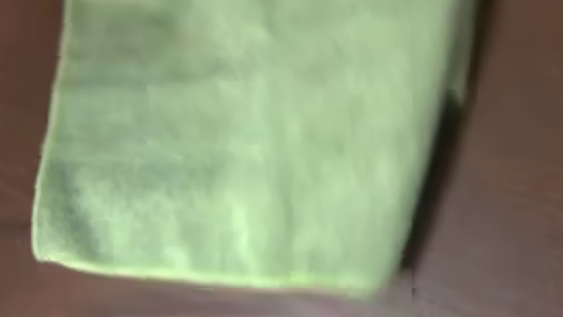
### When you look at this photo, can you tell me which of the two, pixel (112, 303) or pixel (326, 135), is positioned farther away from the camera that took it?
pixel (112, 303)

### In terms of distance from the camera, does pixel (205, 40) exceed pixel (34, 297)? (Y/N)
N

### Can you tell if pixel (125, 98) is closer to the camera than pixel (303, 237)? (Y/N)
N

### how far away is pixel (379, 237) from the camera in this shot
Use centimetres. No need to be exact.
27

